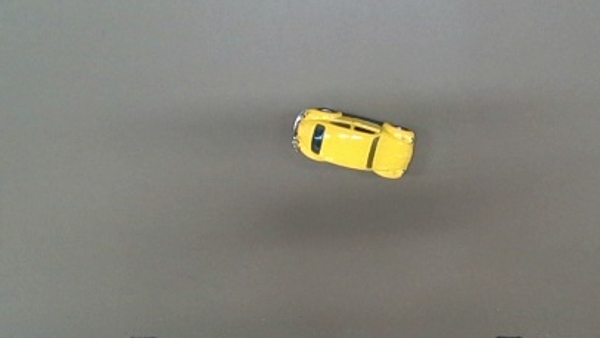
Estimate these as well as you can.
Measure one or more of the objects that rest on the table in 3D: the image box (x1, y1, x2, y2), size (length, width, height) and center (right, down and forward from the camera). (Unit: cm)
- yellow toy car: [293, 108, 416, 179], [10.6, 4.6, 3.3], [4.8, -2.6, 51.2] cm

